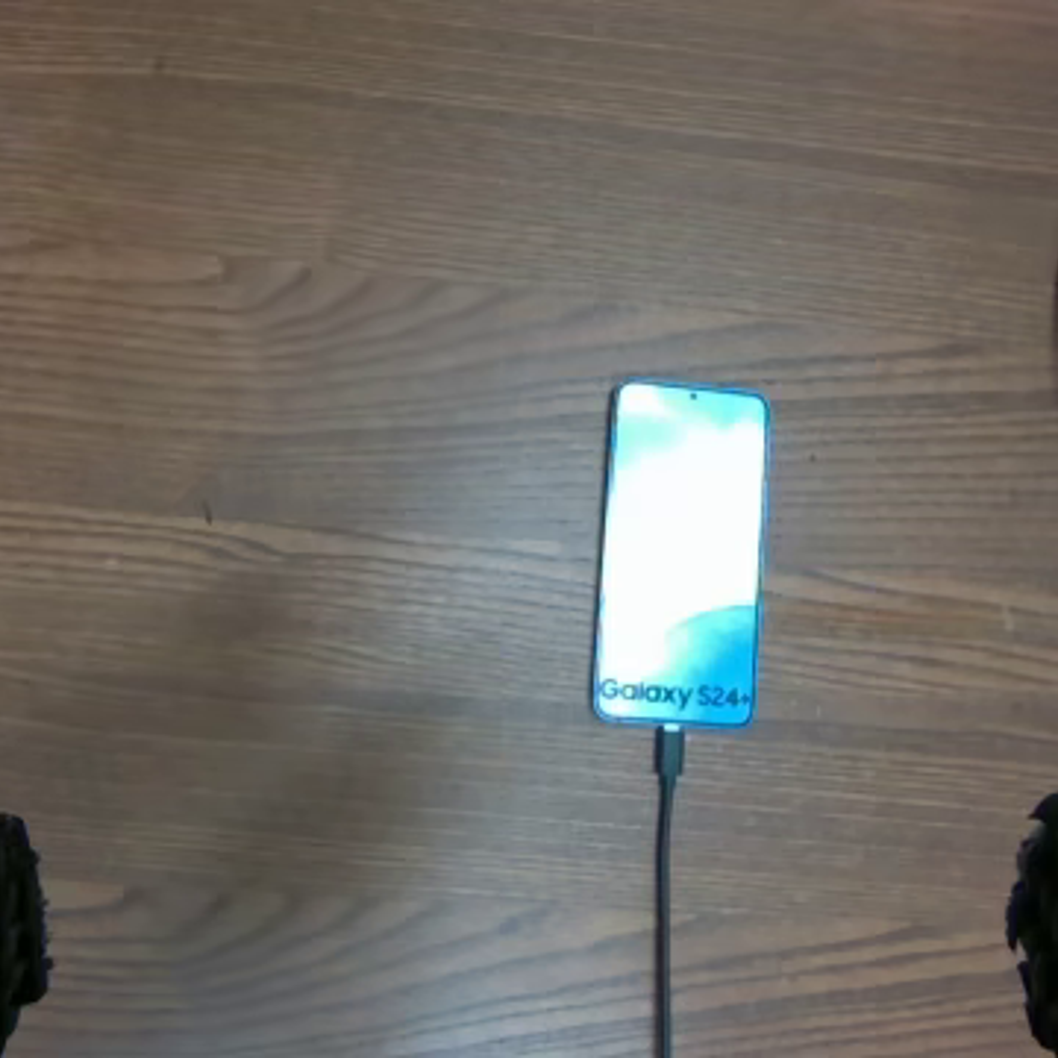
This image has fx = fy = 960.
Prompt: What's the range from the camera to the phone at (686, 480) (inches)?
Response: 17.6 in from the camera.

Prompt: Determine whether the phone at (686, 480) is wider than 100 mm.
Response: no

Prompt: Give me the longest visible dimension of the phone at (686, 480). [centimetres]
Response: About 15.7 cm, I think.

